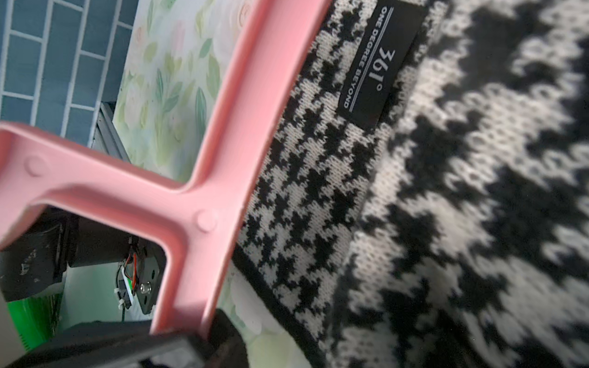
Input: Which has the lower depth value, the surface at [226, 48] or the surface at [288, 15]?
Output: the surface at [288, 15]
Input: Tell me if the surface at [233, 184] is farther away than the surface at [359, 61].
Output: no
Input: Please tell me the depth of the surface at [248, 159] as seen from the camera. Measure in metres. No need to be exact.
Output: 0.08 meters
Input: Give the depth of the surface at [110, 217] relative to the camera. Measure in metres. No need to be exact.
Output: 0.09 meters
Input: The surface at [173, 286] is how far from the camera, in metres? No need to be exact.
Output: 0.09 meters
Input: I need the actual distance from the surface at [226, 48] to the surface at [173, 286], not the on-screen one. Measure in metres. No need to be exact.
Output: 0.24 meters
